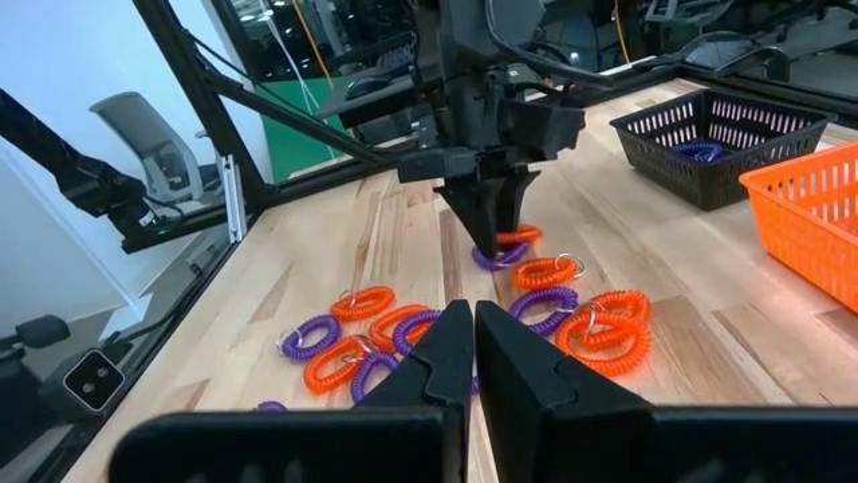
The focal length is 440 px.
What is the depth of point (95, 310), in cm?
253.9
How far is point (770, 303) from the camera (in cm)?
26.9
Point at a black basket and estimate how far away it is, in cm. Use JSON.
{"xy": [707, 109], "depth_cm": 45.4}
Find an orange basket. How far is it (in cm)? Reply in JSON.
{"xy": [802, 189], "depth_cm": 29.4}
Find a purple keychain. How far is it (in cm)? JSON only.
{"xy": [290, 342], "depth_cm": 38.4}
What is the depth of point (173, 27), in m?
0.622
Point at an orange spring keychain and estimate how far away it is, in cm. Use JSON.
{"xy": [368, 302], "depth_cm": 41.1}
